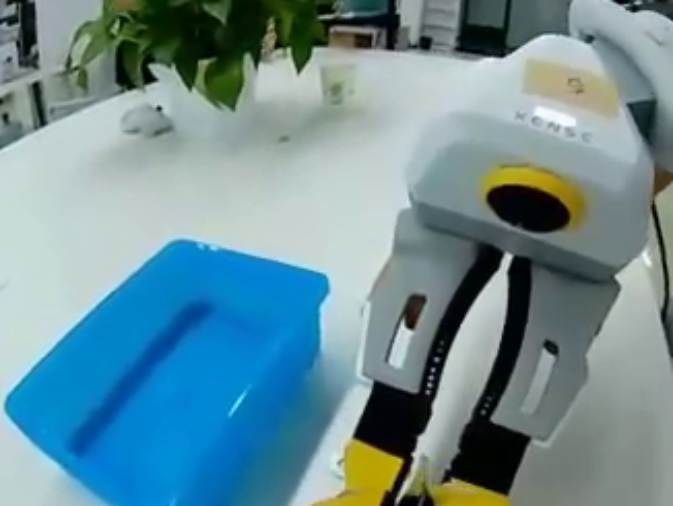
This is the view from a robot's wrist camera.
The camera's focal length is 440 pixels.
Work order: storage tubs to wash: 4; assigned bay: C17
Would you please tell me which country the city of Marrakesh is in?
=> Marrakesh is in Morocco.
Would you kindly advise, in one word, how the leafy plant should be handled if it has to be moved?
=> Gently
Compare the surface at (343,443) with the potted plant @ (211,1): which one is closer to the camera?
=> Comparing the surface at (343,443) with the potted plant @ (211,1), the nearer to the camera is the surface at (343,443).
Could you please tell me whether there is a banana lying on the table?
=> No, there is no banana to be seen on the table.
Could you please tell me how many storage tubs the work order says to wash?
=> 4 storage tubs
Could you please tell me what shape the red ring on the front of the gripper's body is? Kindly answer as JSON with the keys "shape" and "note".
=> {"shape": "round", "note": "The ring is yellow, not red."}
